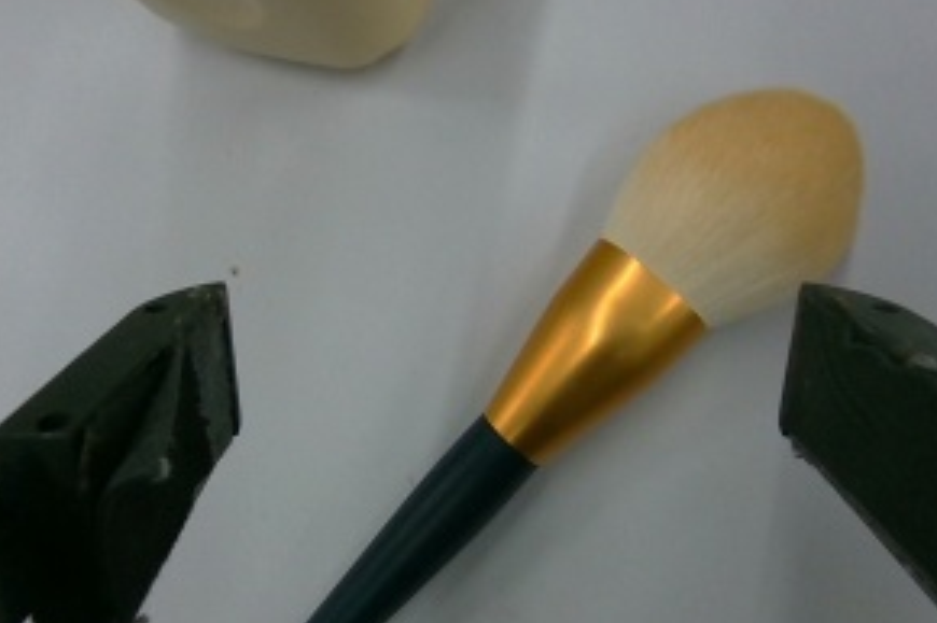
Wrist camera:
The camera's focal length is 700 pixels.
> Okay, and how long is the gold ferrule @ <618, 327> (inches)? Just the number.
1.7
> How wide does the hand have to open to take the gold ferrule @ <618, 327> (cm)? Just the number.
2.3
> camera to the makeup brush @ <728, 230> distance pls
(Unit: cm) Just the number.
13.3
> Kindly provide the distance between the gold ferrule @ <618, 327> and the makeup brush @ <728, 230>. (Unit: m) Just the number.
0.028
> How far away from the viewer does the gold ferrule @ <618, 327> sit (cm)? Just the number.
13.9
